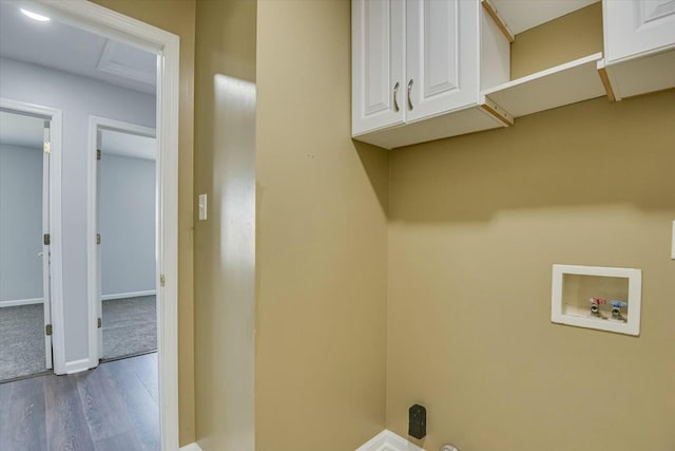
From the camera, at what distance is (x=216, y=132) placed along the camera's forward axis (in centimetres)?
153

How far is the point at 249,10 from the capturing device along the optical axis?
4.26 feet

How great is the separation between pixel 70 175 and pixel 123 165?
353 cm

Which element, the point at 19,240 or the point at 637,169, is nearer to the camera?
the point at 637,169

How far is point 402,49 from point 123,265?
631cm

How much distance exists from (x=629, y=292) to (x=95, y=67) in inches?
148

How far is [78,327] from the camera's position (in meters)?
2.78

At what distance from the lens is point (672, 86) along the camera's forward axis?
1.01m

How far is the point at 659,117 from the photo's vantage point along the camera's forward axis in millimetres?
1064

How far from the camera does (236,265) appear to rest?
4.48 ft

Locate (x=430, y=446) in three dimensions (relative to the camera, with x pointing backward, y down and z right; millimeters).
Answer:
(-1608, 1117, 473)

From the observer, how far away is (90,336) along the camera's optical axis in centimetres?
282

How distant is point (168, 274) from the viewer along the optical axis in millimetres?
1662

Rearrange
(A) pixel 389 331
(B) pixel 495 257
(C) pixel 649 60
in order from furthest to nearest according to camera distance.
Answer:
(A) pixel 389 331, (B) pixel 495 257, (C) pixel 649 60

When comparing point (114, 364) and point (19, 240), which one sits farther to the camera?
point (19, 240)

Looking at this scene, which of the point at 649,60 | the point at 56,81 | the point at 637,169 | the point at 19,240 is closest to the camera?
the point at 649,60

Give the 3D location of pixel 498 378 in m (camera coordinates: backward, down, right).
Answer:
(-1.41, 0.68, 0.72)

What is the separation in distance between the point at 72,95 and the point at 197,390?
9.00 ft

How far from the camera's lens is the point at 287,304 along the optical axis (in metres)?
1.34

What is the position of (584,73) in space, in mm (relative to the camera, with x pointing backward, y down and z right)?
(-1009, -483, 786)

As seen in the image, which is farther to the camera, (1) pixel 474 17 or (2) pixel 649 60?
(1) pixel 474 17

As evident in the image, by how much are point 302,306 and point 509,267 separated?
0.93 meters

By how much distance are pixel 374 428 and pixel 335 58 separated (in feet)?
6.31
